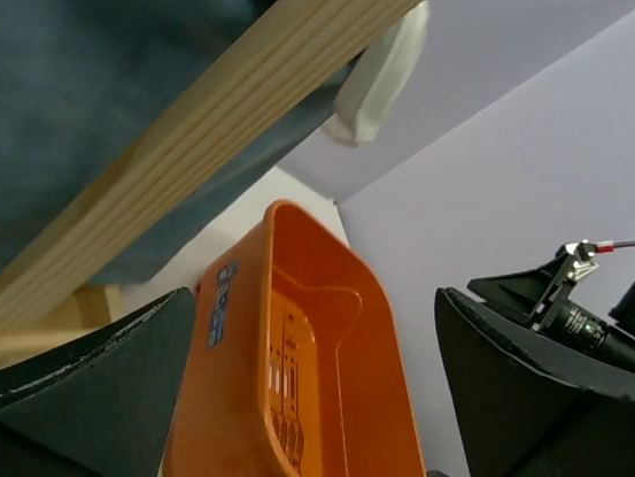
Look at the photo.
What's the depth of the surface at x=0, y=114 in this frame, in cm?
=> The camera is 22.2 centimetres from the surface at x=0, y=114.
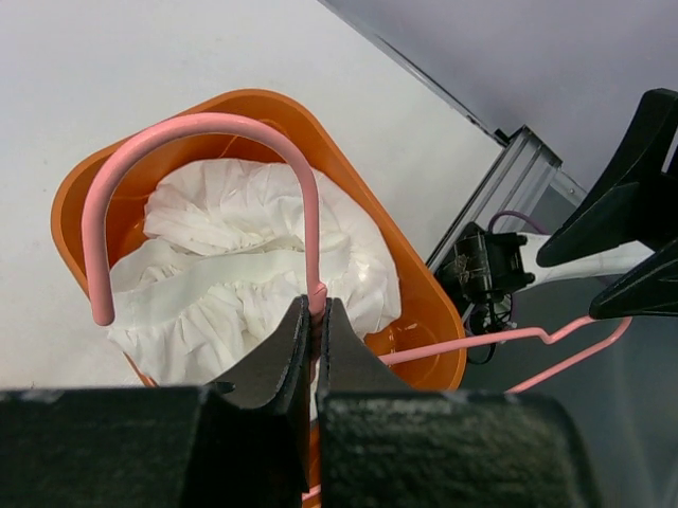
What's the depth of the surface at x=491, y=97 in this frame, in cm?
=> The camera is 71.9 centimetres from the surface at x=491, y=97.
